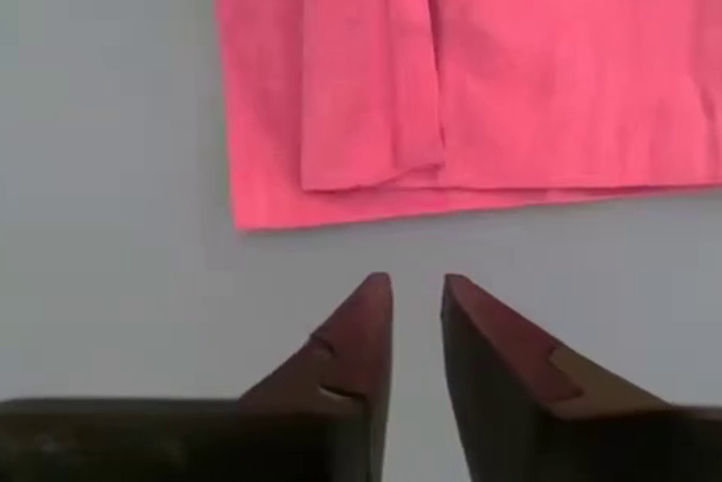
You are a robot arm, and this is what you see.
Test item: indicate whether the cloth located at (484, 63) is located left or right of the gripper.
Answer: right
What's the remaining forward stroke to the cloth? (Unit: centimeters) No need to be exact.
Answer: approx. 11 centimeters
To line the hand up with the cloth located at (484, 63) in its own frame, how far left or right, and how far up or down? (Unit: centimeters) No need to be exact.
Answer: right by 3 centimeters; up by 4 centimeters
